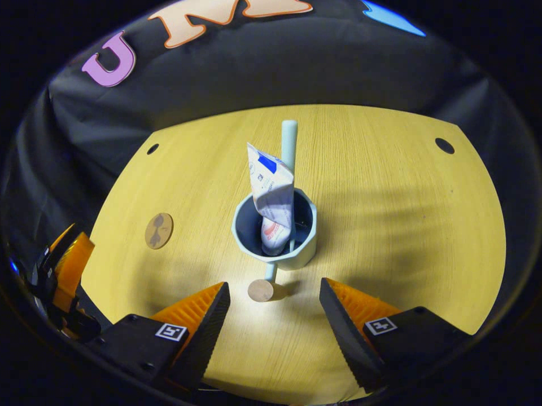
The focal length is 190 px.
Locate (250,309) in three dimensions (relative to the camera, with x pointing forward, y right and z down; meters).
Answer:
(0.205, -0.029, 0.164)

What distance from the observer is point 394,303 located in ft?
0.52

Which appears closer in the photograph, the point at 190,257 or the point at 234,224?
the point at 234,224

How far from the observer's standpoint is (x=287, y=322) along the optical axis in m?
0.18

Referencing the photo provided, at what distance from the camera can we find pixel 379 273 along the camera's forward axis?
7.44 inches

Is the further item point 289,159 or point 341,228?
point 341,228

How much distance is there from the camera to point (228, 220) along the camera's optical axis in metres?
0.29

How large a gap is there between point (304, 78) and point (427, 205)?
409mm

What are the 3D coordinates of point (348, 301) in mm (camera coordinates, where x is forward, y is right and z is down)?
(97, 52, 75)

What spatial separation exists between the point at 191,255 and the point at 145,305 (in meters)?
0.17

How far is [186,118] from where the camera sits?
1.663ft

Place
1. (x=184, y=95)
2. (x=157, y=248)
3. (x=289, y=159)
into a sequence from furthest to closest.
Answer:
(x=184, y=95)
(x=157, y=248)
(x=289, y=159)

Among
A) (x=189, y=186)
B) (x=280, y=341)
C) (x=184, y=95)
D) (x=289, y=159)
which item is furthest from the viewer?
(x=184, y=95)

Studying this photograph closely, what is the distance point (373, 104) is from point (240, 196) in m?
0.43

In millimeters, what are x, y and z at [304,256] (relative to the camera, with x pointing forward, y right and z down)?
(169, 33, 60)

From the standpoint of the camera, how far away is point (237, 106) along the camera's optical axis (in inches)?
18.13

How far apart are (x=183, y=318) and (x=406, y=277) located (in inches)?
10.05

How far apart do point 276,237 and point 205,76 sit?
499mm

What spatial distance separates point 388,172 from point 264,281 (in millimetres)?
281

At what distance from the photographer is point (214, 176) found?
1.173ft

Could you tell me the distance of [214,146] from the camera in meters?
0.42

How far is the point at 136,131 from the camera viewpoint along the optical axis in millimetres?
505

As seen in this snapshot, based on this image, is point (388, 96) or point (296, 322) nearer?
point (296, 322)
